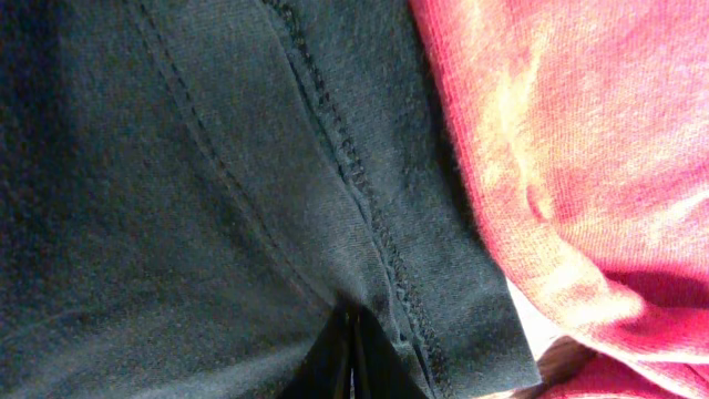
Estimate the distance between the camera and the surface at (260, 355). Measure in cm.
9.1
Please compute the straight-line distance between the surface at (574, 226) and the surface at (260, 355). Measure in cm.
8.1
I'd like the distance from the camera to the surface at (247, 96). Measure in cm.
7.0
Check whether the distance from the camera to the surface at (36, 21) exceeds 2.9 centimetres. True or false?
True.
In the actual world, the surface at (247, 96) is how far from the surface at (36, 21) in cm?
4.0
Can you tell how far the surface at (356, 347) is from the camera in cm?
8.0
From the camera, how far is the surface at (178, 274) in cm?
8.2
